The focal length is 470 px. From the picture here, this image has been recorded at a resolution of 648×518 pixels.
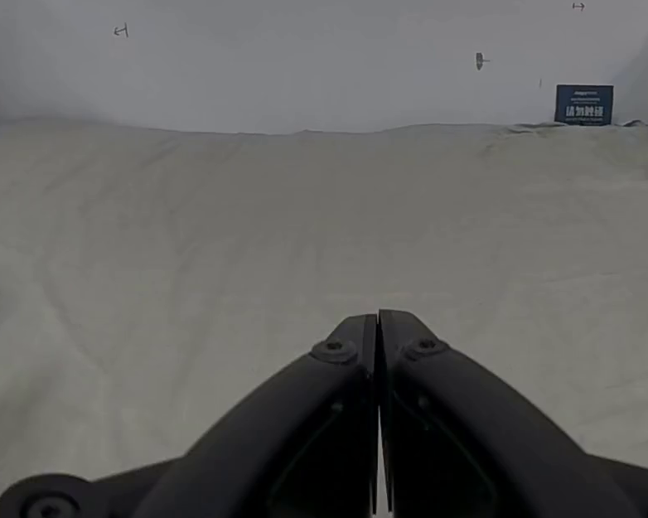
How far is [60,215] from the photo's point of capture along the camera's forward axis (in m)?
0.71

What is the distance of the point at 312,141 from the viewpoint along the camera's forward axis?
1.06 metres

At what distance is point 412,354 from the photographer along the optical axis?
0.09 m

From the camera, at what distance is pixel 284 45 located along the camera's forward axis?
1113 millimetres

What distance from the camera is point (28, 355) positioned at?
0.44 m

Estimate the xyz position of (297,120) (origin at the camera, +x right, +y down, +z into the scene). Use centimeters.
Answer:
(-7.3, -36.1, 120.8)

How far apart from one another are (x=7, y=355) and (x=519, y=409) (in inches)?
20.39

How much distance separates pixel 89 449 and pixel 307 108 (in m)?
1.01

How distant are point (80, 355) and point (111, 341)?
0.04m

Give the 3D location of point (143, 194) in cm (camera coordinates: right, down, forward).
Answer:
(-31.9, -9.9, 79.8)

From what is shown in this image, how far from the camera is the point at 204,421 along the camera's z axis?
0.39 meters

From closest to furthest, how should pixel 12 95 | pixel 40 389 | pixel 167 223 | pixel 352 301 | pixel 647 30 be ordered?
pixel 40 389 → pixel 352 301 → pixel 167 223 → pixel 647 30 → pixel 12 95

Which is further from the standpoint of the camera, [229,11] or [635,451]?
[229,11]

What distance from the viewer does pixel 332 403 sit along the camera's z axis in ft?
0.27

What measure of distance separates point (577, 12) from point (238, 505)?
130.5 centimetres

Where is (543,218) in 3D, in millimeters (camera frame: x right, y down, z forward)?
(327, -49, 659)

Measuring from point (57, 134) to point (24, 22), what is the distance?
44.0cm

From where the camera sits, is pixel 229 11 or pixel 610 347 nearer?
pixel 610 347

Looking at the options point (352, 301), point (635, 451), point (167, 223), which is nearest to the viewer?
point (635, 451)

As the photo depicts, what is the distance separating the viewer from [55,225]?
67.9cm

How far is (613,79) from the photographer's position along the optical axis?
105.2cm

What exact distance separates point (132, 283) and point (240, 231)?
0.18 m

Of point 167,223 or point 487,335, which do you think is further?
point 167,223
